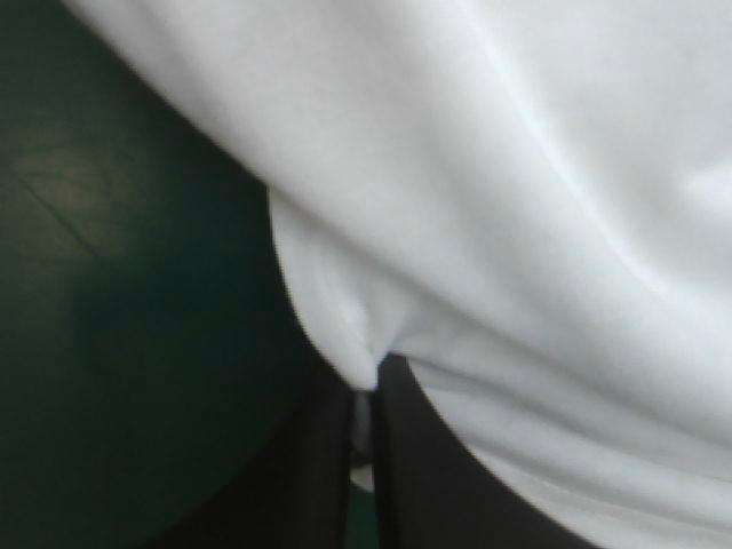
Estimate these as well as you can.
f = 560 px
### depth of pixel (445,66)
1: 0.191 m
2: 0.094 m
2

### What's the range from the camera to the T-shirt at (503,205)?
1: 0.100 m
2: 0.033 m
3: 0.069 m
4: 0.048 m
1

### Pixel (190,219): more than 0.06 m from the lens or not?
1: Yes
2: No
1

### Give me the depth of pixel (356,232).
1: 0.100 m
2: 0.340 m
3: 0.185 m
4: 0.055 m
1

### I want to know how far pixel (343,384) is from the camera.
1: 0.055 m
2: 0.101 m
2

### Would pixel (16,424) be more than 0.2 m from the camera in this shot?
1: Yes
2: No
2

### Let me check the distance from pixel (356,232) to the T-shirt at (503,205).
1: 0.004 m
2: 0.027 m
3: 0.014 m
4: 0.007 m
2

